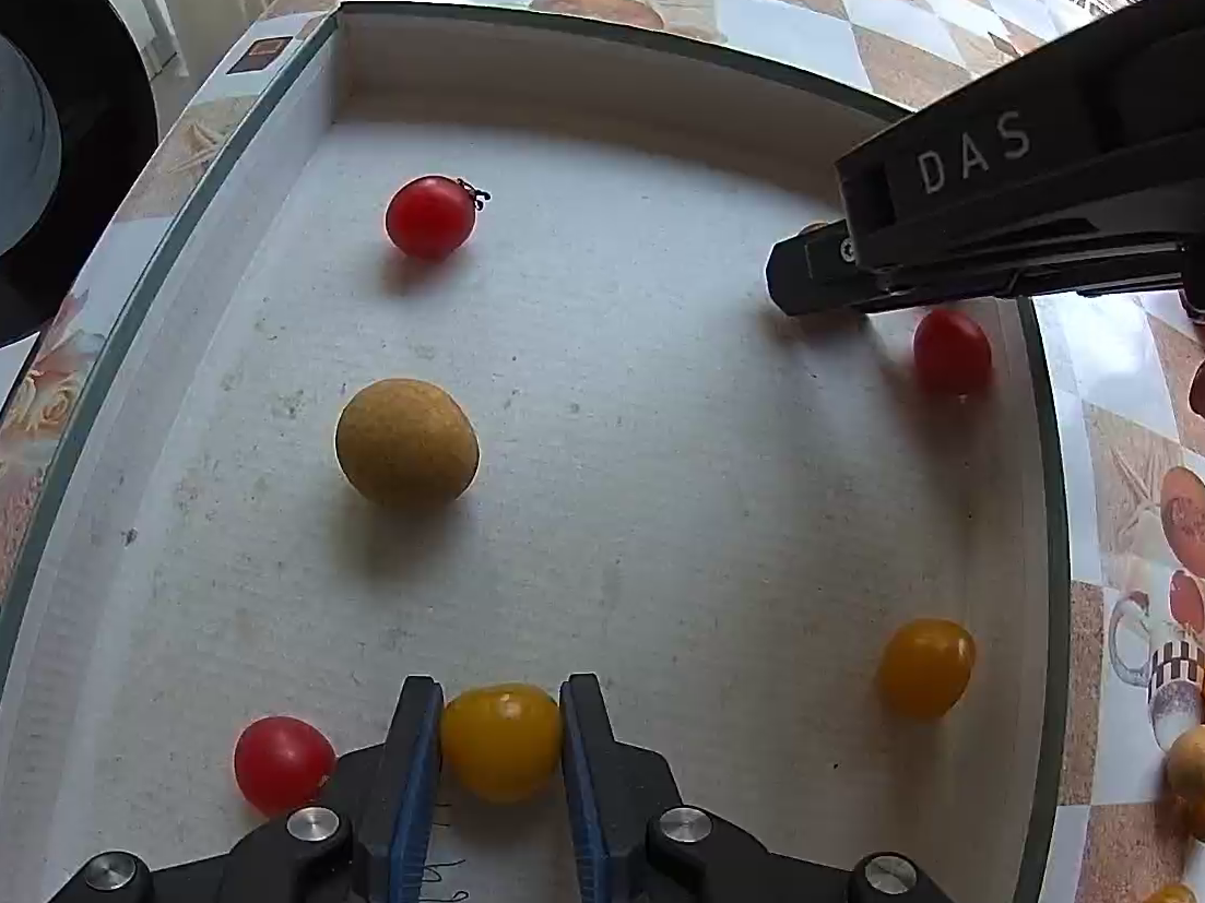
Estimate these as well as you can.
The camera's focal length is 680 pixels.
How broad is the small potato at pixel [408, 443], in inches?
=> approximately 1.1 in
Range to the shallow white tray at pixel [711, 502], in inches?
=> approximately 5.7 in
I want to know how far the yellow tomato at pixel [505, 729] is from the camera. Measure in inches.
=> approximately 4.3 in
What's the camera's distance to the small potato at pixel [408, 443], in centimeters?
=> approximately 12.3 cm
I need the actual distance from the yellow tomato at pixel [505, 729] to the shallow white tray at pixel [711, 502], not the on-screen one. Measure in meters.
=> approximately 0.069 m
